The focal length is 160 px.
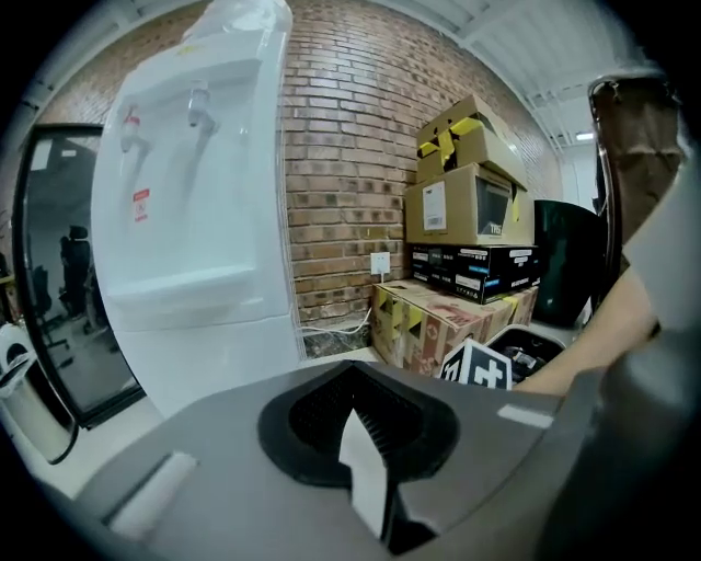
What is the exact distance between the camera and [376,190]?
1.981 feet

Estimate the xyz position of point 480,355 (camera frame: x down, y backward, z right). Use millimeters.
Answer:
(82, -141, 141)

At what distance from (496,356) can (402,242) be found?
0.602m

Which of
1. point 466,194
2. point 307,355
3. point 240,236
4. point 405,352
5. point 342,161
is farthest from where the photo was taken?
point 307,355

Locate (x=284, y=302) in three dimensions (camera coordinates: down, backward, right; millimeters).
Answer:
(27, -181, -74)

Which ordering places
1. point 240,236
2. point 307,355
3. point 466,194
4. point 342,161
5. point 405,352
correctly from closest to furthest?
point 240,236 → point 466,194 → point 405,352 → point 342,161 → point 307,355

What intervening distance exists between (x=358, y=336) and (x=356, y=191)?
597mm

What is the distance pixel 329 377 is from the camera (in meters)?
0.082

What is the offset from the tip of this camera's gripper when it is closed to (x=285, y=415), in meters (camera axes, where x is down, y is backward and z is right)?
(-0.003, 0.062, -0.031)

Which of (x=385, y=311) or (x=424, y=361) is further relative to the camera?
(x=385, y=311)

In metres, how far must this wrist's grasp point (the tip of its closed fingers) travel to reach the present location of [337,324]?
0.587

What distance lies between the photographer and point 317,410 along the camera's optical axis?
0.068m

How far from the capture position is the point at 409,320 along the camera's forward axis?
1.434 ft

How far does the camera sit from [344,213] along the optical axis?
59.1 centimetres

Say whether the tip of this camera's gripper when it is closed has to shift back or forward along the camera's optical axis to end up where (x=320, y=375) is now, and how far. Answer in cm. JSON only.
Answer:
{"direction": "back", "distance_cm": 2.6}

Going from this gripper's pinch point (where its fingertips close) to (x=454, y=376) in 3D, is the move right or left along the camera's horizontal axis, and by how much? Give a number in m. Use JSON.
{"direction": "right", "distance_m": 0.101}

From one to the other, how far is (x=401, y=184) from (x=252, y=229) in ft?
2.199

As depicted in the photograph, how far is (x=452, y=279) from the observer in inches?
19.15

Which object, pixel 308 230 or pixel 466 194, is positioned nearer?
pixel 466 194

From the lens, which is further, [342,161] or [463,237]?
[342,161]

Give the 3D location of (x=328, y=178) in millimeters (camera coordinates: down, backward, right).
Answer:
(-369, -543, -76)

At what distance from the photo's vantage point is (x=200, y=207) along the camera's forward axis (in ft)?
0.496

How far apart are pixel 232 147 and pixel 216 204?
7.6 cm

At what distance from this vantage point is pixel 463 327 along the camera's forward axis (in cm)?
29.5

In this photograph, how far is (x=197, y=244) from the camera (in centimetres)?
15.9

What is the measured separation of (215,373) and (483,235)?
636 millimetres

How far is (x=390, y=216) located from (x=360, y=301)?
1.232 feet
